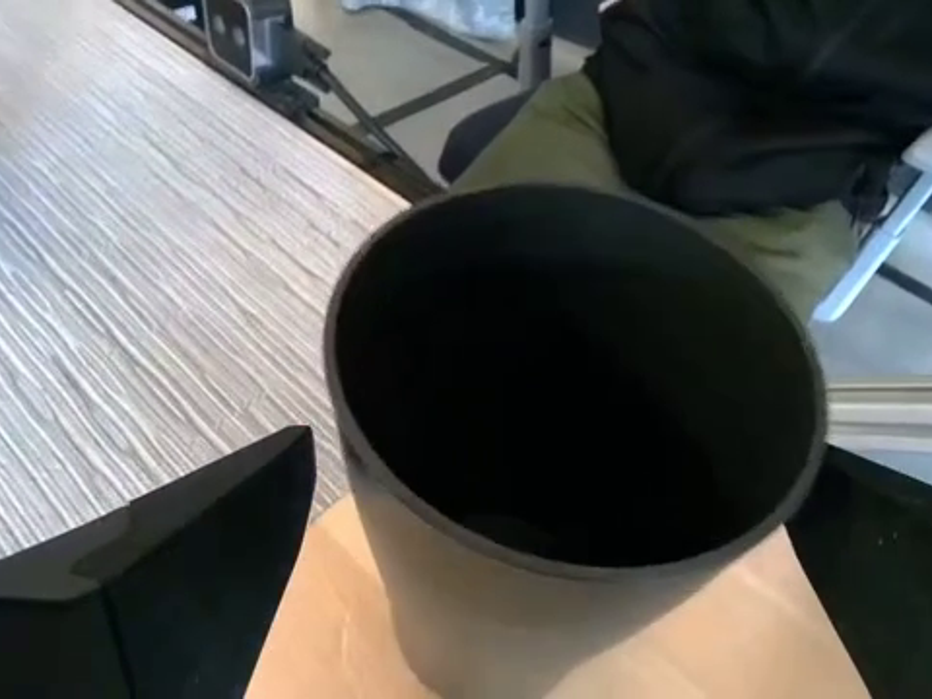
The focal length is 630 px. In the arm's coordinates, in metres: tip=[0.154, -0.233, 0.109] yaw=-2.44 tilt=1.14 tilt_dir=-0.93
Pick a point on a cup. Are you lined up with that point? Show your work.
Cup: pixel (575, 428)
Going straight down, the gripper lands at: (488, 681)
Gap right in the image ≈ 0.010 m
Gap up in the image ≈ 0.026 m
Image right, in the arm's axes = (cos(yaw), sin(yaw)) = (cos(-2.44), sin(-2.44)) = (-0.764, -0.645)
Image up, in the arm's axes = (-sin(yaw), cos(yaw)) = (0.645, -0.764)
Move = gap right · image right + gap up · image up = 0.010 · (-0.764, -0.645) + 0.026 · (0.645, -0.764) = (0.009, -0.026) m
Goal = tip + move = (0.154, -0.233) + (0.009, -0.026) = (0.163, -0.259) m
Length of the move = √(0.009² + (-0.026)²) = 0.028 m
Lined up (within 0.02 m)? 0.028 ≥ 0.02, so no
